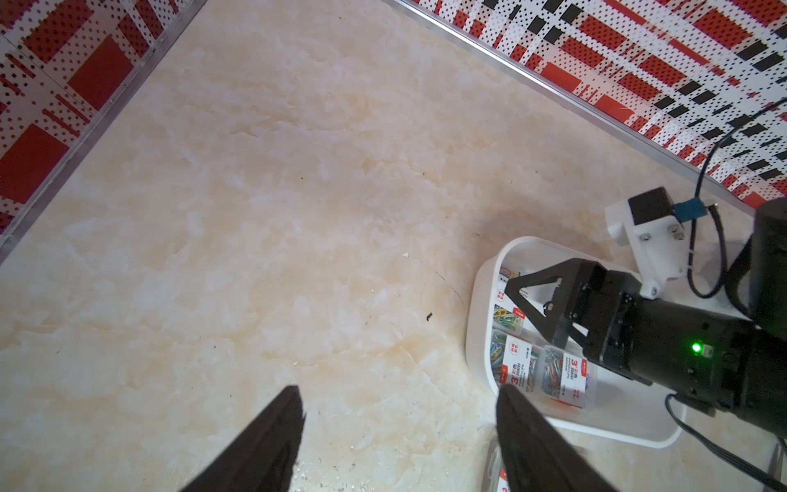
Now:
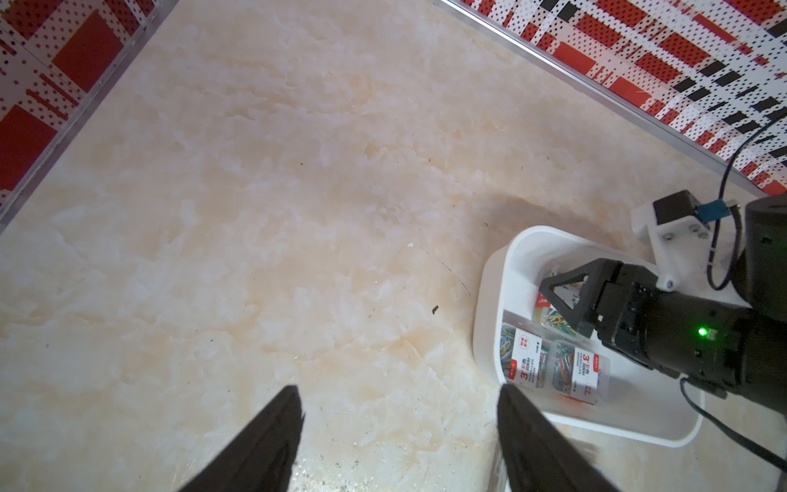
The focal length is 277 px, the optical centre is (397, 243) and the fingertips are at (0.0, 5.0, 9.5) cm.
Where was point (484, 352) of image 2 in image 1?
[476, 358]
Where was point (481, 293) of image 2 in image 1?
[473, 301]
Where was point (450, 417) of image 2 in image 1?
[443, 421]
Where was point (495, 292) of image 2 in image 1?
[485, 299]
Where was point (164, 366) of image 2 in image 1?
[168, 372]
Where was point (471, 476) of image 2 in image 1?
[465, 479]
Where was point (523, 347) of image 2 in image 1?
[514, 352]
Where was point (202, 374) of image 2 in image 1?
[205, 379]
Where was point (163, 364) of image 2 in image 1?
[168, 370]
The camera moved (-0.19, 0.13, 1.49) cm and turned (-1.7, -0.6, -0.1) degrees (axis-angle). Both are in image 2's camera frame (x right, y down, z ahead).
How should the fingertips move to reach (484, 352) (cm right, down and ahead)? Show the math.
Match in image 1: (476, 358)
Lens distortion: small
Corrected for the turn = (476, 358) rotated by (1.7, 0.6, 0.1) degrees = (478, 349)
Shift in x = 478 - 484 = -6 px, too small to triangulate
Depth ≈ 26.1 cm
Right of the camera ≈ 8.2 cm
Down from the camera ≈ 9.7 cm
Offset = (right, down, depth) - fingertips = (8.2, 9.7, 26.1) - (0.0, 5.0, 9.5) = (8.2, 4.7, 16.6) cm
Would the fingertips close on that exact spot? no
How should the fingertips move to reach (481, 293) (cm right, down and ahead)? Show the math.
Match in image 1: (473, 301)
Lens distortion: small
Corrected for the turn = (473, 301) rotated by (1.7, 0.6, 0.1) degrees = (476, 293)
Shift in x = 476 - 481 = -5 px, too small to triangulate
Depth ≈ 29.7 cm
Right of the camera ≈ 9.0 cm
Down from the camera ≈ 5.1 cm
Offset = (right, down, depth) - fingertips = (9.0, 5.1, 29.7) - (0.0, 5.0, 9.5) = (9.0, 0.1, 20.2) cm
Would the fingertips close on that exact spot? no
